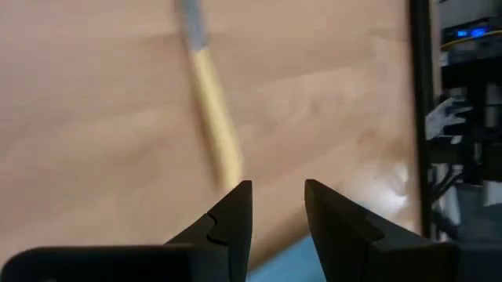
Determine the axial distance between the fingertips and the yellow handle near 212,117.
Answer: Approximately 10.2 cm.
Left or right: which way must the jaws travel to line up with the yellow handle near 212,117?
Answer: Left.
